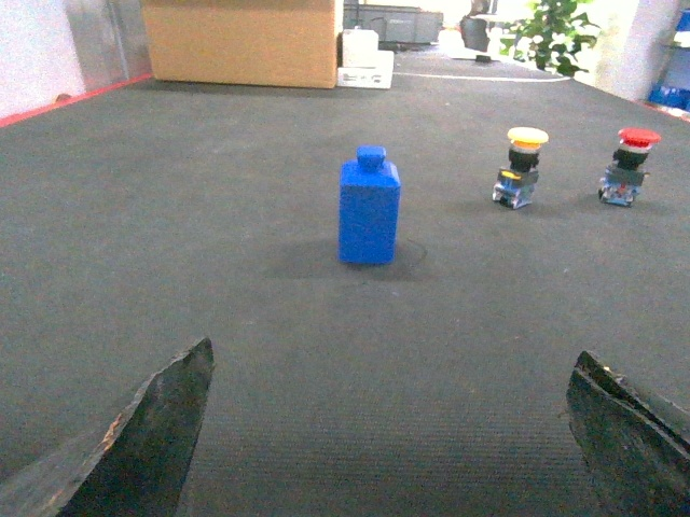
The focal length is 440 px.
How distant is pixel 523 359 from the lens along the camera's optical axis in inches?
11.06

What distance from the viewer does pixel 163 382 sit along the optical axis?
8.1 cm

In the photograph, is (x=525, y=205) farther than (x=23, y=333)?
Yes

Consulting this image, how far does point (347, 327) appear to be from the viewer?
30.0cm

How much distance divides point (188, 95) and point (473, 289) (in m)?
0.88

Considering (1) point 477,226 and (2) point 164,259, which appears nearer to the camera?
(2) point 164,259

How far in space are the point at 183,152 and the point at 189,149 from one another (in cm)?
1.4

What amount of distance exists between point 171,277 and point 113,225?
122 mm

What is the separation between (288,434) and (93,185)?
42.2cm

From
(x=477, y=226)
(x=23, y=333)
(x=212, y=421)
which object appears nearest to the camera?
(x=212, y=421)

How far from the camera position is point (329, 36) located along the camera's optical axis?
103.1 centimetres

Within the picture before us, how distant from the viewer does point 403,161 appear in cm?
61.3

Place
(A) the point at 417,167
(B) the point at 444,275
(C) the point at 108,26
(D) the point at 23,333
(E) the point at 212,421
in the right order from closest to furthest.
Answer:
(E) the point at 212,421
(D) the point at 23,333
(B) the point at 444,275
(A) the point at 417,167
(C) the point at 108,26

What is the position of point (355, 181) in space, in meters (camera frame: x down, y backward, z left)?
(-0.067, -0.333, 0.000)

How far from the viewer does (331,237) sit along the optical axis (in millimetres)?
406

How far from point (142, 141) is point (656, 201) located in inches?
27.63

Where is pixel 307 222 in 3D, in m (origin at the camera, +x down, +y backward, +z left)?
(-0.046, -0.432, 0.046)

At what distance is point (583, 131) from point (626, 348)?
25.76 inches

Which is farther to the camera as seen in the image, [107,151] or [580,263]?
[107,151]

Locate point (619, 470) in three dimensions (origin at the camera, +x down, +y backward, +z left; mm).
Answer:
(37, -80, -49)

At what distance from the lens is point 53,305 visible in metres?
0.31

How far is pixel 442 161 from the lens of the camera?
0.62 meters

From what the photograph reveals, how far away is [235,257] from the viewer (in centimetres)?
37.1
